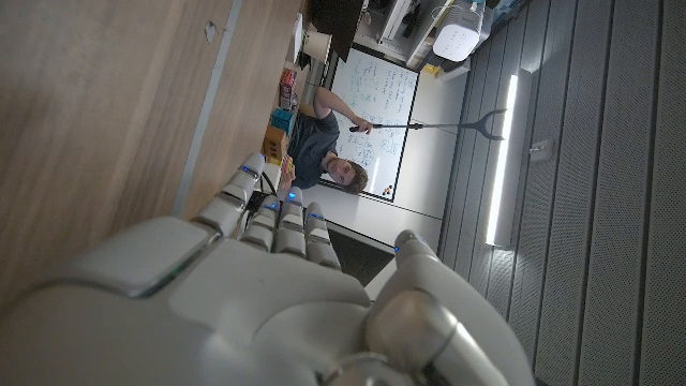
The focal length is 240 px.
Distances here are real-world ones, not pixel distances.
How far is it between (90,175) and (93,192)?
10 mm

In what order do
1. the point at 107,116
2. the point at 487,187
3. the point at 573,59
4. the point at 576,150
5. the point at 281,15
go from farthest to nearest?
the point at 487,187, the point at 573,59, the point at 576,150, the point at 281,15, the point at 107,116

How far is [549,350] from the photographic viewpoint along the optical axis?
1.25 meters

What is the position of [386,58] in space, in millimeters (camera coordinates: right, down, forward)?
(447, -1205, 2205)

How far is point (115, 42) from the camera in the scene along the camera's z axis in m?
0.13

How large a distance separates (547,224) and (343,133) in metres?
1.52

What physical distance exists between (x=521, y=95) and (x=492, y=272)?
1.22 m

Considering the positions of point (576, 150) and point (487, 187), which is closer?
point (576, 150)

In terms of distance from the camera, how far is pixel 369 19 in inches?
87.40

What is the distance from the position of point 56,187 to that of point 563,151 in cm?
200.8

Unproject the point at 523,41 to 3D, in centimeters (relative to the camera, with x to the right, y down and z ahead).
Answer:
(153.7, -120.7, 196.9)

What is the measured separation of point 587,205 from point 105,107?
71.56 inches

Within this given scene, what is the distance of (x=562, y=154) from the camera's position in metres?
1.43

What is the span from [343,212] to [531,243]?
1.40 m

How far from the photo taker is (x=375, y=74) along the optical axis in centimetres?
214.8

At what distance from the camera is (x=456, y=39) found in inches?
72.14

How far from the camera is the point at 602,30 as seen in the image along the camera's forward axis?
54.55 inches

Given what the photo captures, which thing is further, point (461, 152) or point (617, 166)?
point (461, 152)

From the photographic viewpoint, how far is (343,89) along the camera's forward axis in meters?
2.09

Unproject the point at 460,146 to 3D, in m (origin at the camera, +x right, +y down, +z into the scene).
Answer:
(1.249, -0.496, 2.431)

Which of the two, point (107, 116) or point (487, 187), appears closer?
point (107, 116)

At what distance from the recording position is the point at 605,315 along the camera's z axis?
1.07m

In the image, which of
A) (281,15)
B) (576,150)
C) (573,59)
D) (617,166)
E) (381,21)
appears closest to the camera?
(281,15)
